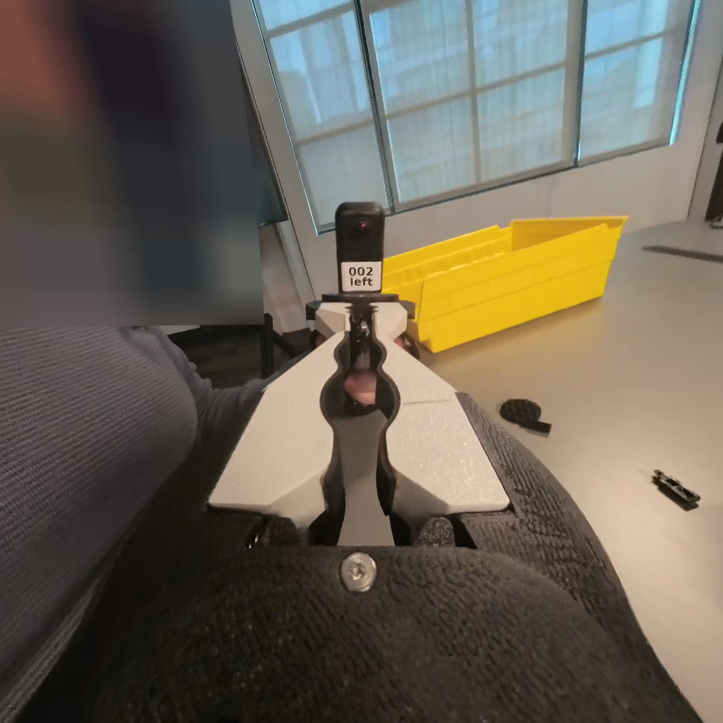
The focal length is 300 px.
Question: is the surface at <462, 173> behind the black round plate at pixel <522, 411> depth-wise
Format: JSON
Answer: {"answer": true}

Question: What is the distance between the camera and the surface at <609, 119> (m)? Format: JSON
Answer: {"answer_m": 2.40}

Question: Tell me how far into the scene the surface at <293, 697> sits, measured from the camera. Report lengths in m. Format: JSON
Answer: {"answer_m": 0.04}

